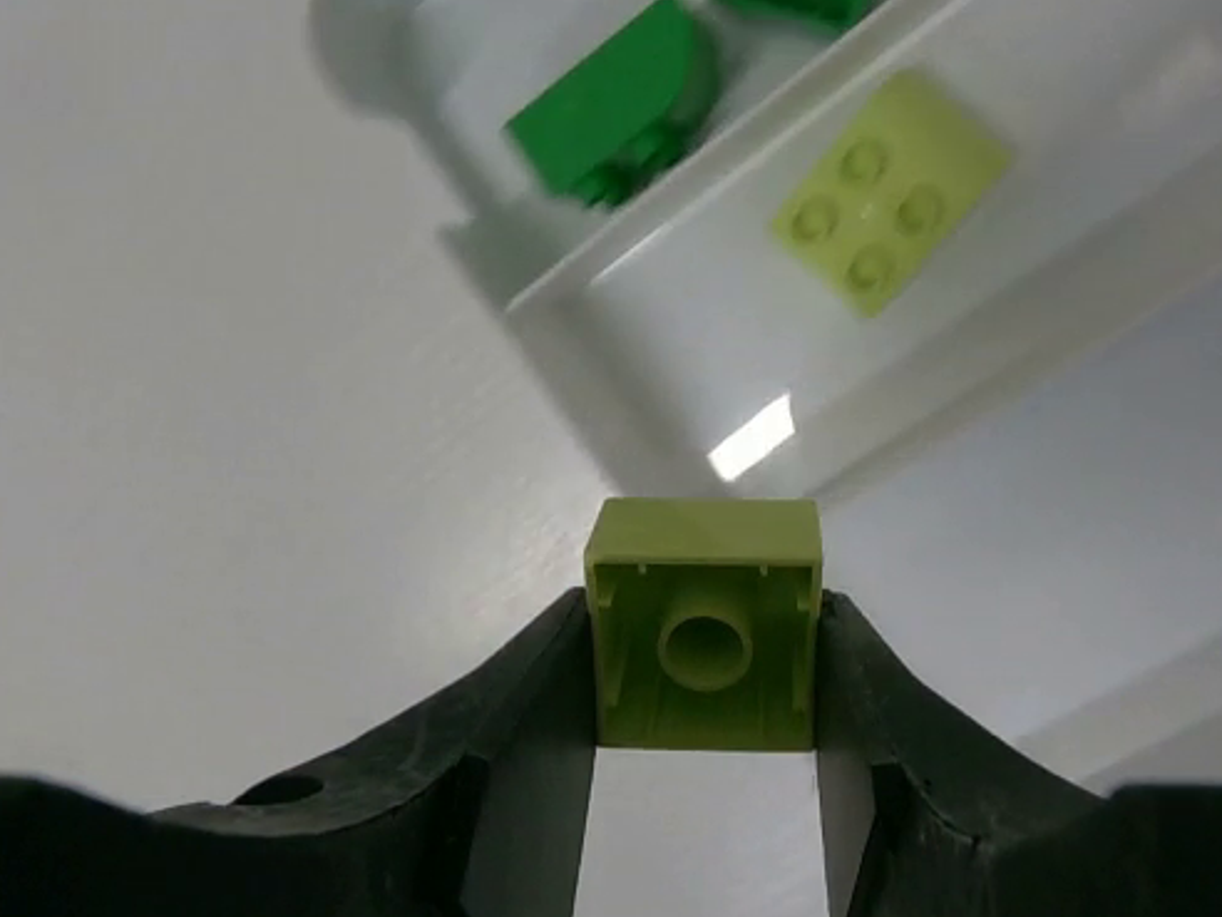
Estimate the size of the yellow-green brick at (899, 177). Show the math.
Physical size ≈ 5.0 cm
Opposite edges: (817, 270), (962, 107)
Size in pixels = √((962 − 817)² + (270 − 107)²) = 218 px
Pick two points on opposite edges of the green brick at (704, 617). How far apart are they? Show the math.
Physical size ≈ 3.6 cm
Opposite edges: (704, 500), (704, 749)
Size in pixels = 749 − 500 = 249 px
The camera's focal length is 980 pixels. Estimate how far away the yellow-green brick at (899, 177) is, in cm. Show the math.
Distance = focal length × physical size / size in pixels = 980 × 5.0 / 218 = 22.5 cm
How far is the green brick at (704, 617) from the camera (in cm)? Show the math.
Distance = focal length × physical size / size in pixels = 980 × 3.6 / 249 = 14.2 cm
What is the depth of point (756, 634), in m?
0.136
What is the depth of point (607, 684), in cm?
13.5
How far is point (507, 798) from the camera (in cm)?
8.9
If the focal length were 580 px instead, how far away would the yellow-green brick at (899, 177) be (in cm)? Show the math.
Distance = focal length × physical size / size in pixels = 580 × 5.0 / 218 = 13.3 cm
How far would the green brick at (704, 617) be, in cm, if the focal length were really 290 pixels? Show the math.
Distance = focal length × physical size / size in pixels = 290 × 3.6 / 249 = 4.2 cm
